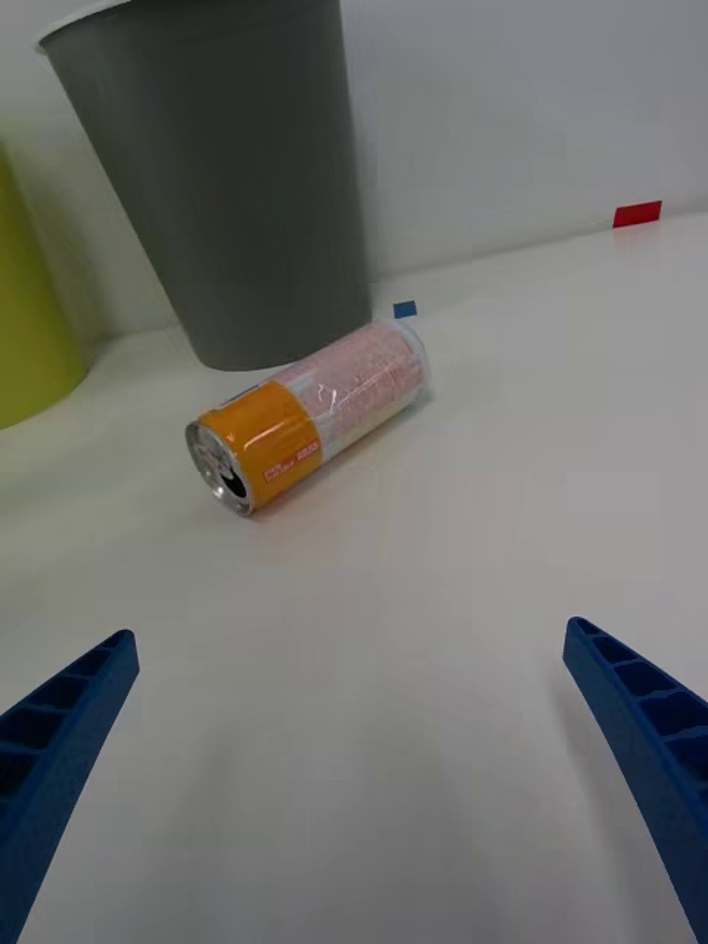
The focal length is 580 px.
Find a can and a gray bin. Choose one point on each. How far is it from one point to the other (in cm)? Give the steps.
Can: at (311, 418), depth ≈ 27.8 cm
Gray bin: at (236, 176), depth ≈ 36.3 cm
Offset across the image ≈ 17.0 cm
Depth offset = 36.3 - 27.8 = 8.5 cm
Total distance = √(offset across the image² + depth offset²) = √(17.0² + 8.5²) = 19.0 cm
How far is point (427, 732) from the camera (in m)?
0.175
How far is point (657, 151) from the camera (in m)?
0.531
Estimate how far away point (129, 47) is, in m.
0.317
